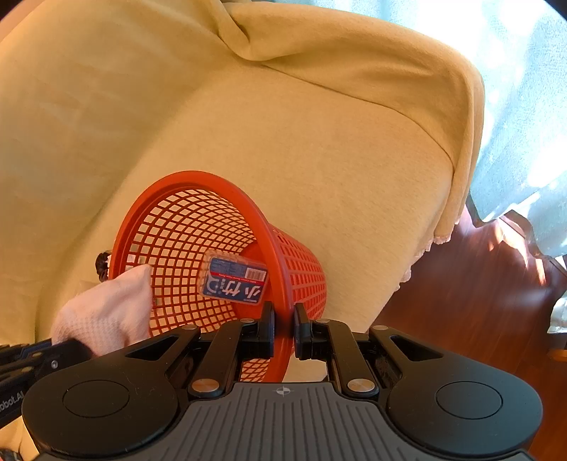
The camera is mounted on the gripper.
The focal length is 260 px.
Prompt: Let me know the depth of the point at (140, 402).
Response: 1.8 in

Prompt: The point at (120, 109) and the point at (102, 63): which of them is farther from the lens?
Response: the point at (120, 109)

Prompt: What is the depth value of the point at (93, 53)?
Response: 11.1 in

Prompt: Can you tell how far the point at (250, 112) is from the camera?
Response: 19.0 in

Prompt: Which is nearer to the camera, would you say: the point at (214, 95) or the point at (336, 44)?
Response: the point at (336, 44)

